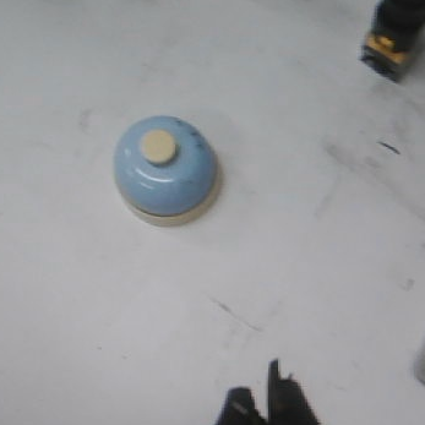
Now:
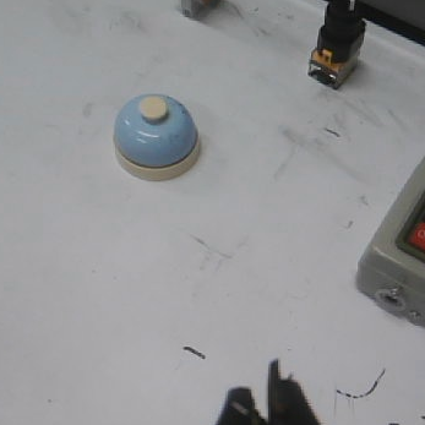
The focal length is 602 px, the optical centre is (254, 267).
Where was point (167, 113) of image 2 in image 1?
[176, 151]
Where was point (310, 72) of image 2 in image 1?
[363, 57]
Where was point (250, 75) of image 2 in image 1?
[286, 63]
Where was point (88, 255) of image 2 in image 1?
[88, 331]
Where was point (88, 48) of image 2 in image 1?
[78, 27]
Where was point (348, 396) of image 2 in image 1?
out of view
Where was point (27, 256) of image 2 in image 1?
[16, 335]
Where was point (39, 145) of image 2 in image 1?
[23, 176]
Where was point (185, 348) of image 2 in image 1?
out of view
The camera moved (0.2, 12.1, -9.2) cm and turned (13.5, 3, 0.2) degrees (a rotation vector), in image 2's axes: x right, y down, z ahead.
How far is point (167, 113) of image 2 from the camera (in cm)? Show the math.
In image 1: (176, 151)
Lens distortion: small
Corrected for the turn = (176, 151) rotated by (-13.5, -3, -0.2) degrees = (145, 294)
Shift in y = 294 − 113 = 181 px
Pixels from centre = 294 − 267 = 27 px
Depth = (focal length × move down − pixels from centre × move ahead) / shift = (602 × 12.1 − 27 × (-9.2)) / 181 = (7284.2 − (-248.4)) / 181 = 7532.6 / 181 = 41.6 cm
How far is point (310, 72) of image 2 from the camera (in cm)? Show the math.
In image 1: (363, 57)
Lens distortion: small
Corrected for the turn = (363, 57) rotated by (-13.5, -3, -0.2) degrees = (325, 207)
Shift in y = 207 − 72 = 135 px
Pixels from centre = 207 − 267 = -60 px
Depth = (focal length × move down − pixels from centre × move ahead) / shift = (602 × 12.1 − (-60) × (-9.2)) / 135 = (7284.2 − 552) / 135 = 6732.2 / 135 = 49.9 cm
